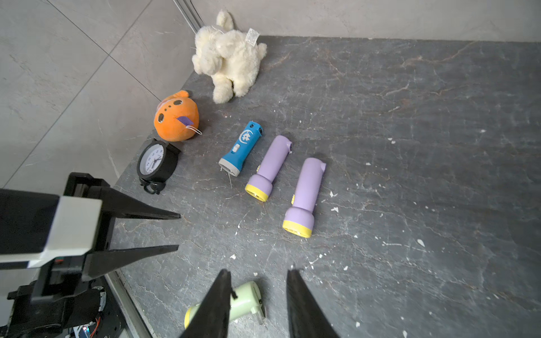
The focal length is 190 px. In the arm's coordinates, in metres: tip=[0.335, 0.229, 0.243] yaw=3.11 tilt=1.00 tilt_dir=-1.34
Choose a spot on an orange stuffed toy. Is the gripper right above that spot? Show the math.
Orange stuffed toy: pixel (177, 114)
Going straight down, the gripper lands at: (318, 277)
Offset right in the image ~ -0.275 m
Offset up in the image ~ 0.314 m
Image right, in the arm's axes = (cos(yaw), sin(yaw)) = (cos(3.11), sin(3.11)) = (-1.000, 0.032)
Image up, in the arm's axes = (-sin(yaw), cos(yaw)) = (-0.032, -1.000)
Move = offset right * image right + offset up * image up = -0.275 * (-1.000, 0.032) + 0.314 * (-0.032, -1.000) = (0.265, -0.323) m
New position = tip + move = (0.335, 0.229) + (0.265, -0.323) = (0.600, -0.094) m
Distance to move = sqrt(0.265**2 + (-0.323)**2) = 0.418 m
Lined up (within 0.02 m)? 0.418 >= 0.02, so no
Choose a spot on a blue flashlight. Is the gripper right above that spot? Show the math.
Blue flashlight: pixel (232, 161)
Going straight down, the gripper lands at: (318, 277)
Offset right in the image ~ -0.139 m
Offset up in the image ~ 0.190 m
Image right, in the arm's axes = (cos(yaw), sin(yaw)) = (cos(3.11), sin(3.11)) = (-1.000, 0.032)
Image up, in the arm's axes = (-sin(yaw), cos(yaw)) = (-0.032, -1.000)
Move = offset right * image right + offset up * image up = -0.139 * (-1.000, 0.032) + 0.190 * (-0.032, -1.000) = (0.133, -0.194) m
New position = tip + move = (0.335, 0.229) + (0.133, -0.194) = (0.468, 0.035) m
Distance to move = sqrt(0.133**2 + (-0.194)**2) = 0.235 m
Lined up (within 0.02 m)? 0.235 >= 0.02, so no
